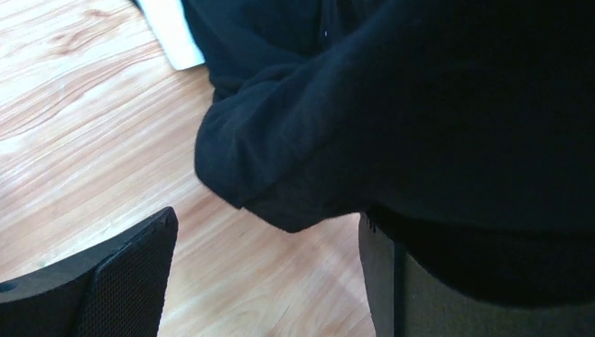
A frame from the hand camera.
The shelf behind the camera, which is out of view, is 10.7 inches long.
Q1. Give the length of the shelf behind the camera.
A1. The shelf behind the camera is 10.7 inches long.

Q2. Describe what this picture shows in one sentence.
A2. A bunched-up piece of dark fabric lies over a light wood-grain surface, with two black gripper fingers at the bottom of the view and part of a white object near the top.

Q3. Depth of the spot at pixel x=402, y=111 from the viewer in meters?
A3. 0.078

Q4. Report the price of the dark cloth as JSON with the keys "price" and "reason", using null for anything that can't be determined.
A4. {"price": null, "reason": "The price can't be told from the photo."}

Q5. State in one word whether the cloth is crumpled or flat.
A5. Crumpled

Q6. Please tell me the depth of the spot at pixel x=97, y=116 as seen from the camera. Answer in meters.
A6. 0.278

Q7. Is the black garment at x=465, y=87 more distant from the camera than 0.03 m?
A7. yes

